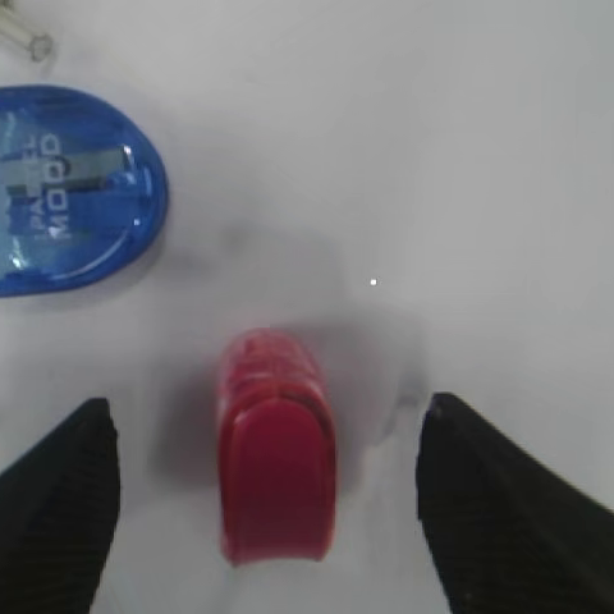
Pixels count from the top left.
If the image were rotated 90 degrees counterclockwise, would the blue sharpener at pixel 46,192 be below or above the small red sharpener at pixel 273,462? Below
In which direction, left or right, would the blue sharpener at pixel 46,192 travel across the frame if it were taken away from the middle? Left
If the items were listed from top to bottom as they appear in the image, would the blue sharpener at pixel 46,192 come after the small red sharpener at pixel 273,462? No
